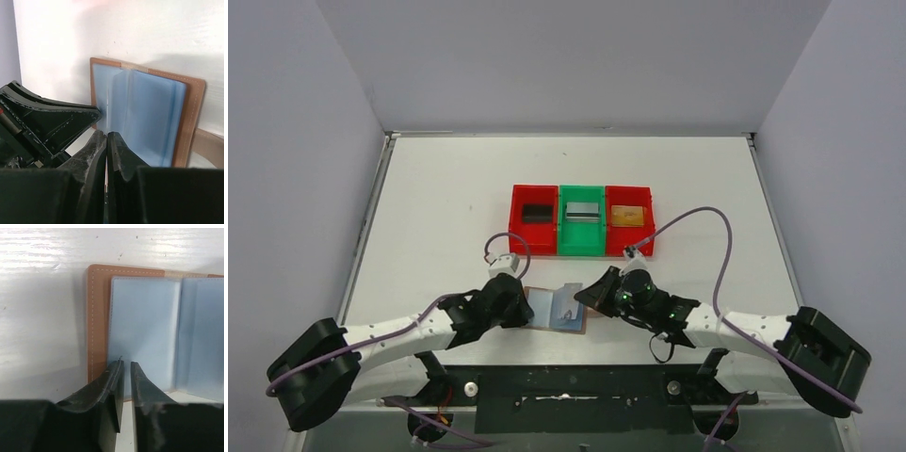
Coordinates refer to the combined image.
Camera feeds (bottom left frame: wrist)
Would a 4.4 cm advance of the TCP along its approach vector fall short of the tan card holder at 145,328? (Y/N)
N
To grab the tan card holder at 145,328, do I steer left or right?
Right
